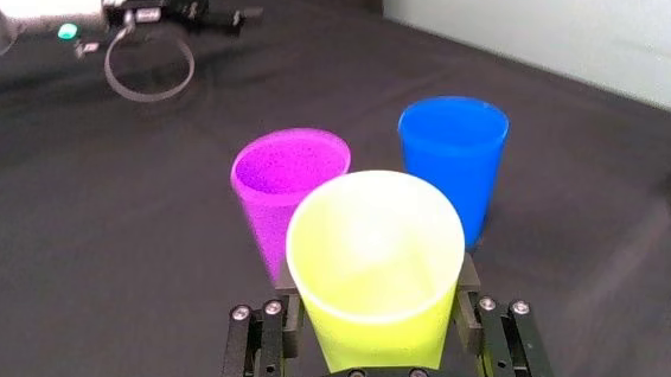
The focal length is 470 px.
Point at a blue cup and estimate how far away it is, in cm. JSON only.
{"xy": [453, 136], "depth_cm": 31.7}
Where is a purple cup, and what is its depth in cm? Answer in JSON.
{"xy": [285, 164], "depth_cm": 28.3}
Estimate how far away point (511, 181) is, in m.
0.360
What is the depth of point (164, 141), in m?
0.439
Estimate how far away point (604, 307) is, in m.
0.259
